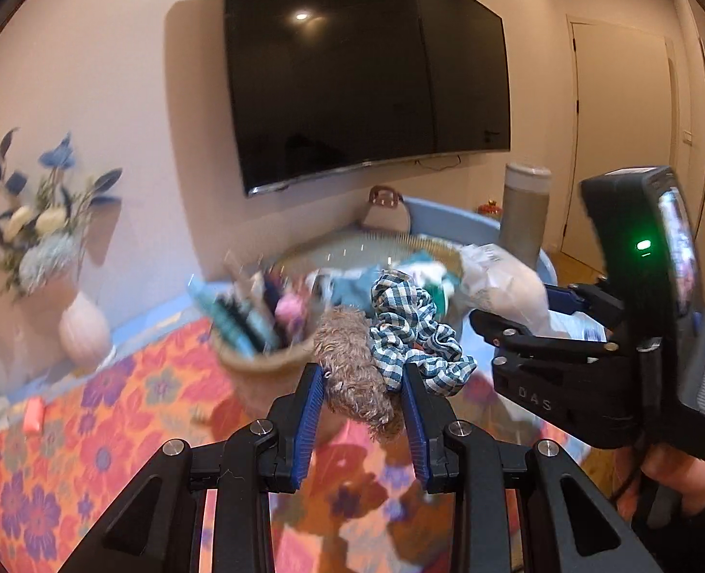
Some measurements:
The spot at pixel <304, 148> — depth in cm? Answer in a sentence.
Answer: The spot at pixel <304, 148> sits about 45.2 cm away.
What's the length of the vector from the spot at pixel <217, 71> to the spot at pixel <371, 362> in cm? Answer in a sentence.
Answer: It's about 54.2 cm.
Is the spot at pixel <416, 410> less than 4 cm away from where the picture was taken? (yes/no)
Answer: No
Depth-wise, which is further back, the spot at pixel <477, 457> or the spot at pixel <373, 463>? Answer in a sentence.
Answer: I think the spot at pixel <373, 463>.
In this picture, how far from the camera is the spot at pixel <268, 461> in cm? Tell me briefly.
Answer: Close to 6.8 cm.
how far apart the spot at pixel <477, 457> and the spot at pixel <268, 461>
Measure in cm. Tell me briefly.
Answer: roughly 5.5 cm
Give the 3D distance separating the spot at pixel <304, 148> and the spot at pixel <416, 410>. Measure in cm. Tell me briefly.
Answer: approx 46.6 cm
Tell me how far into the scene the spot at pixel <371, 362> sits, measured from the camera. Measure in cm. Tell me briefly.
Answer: Roughly 11.6 cm from the viewpoint.
